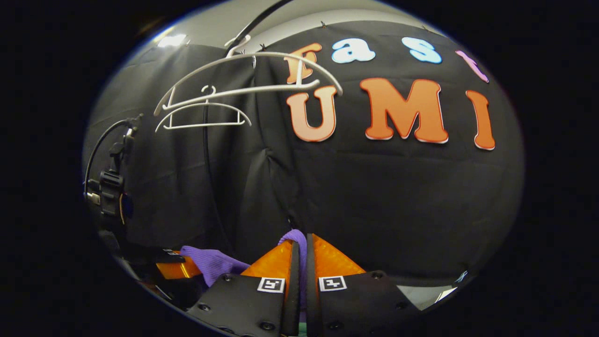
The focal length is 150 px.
**Question:** From the camera, how far is pixel (355, 76)?
**Answer:** The camera is 21.2 in from pixel (355, 76).

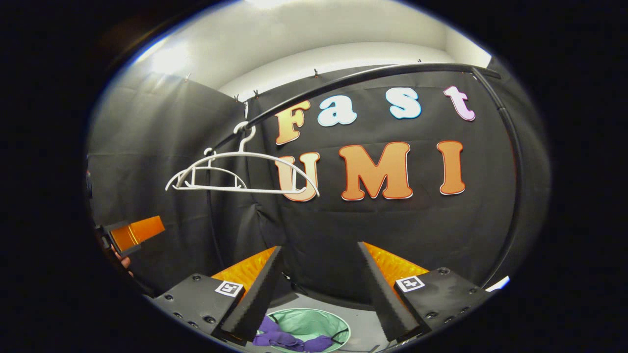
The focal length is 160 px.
**Question:** From the camera, how far is pixel (368, 104)?
**Answer:** The camera is 30.4 in from pixel (368, 104).

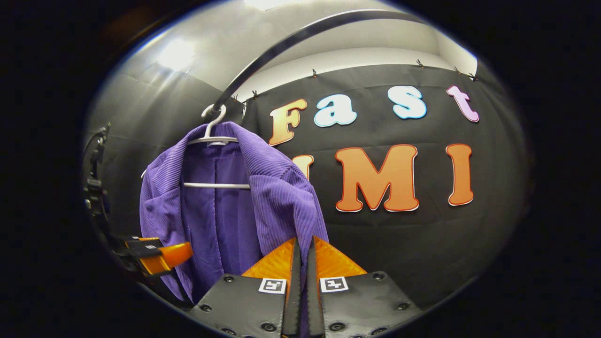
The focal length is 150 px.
**Question:** From the camera, how far is pixel (416, 160)?
**Answer:** The camera is 20.3 in from pixel (416, 160).

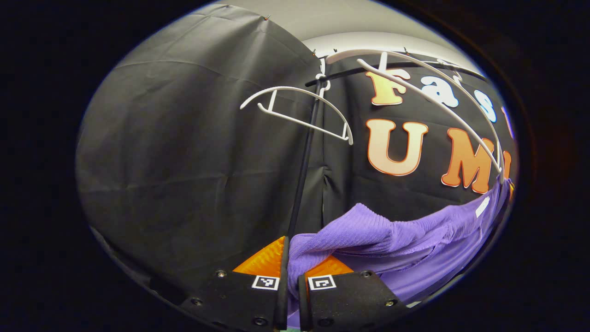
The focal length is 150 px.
**Question:** From the camera, how far is pixel (272, 127)?
**Answer:** The camera is 20.8 in from pixel (272, 127).

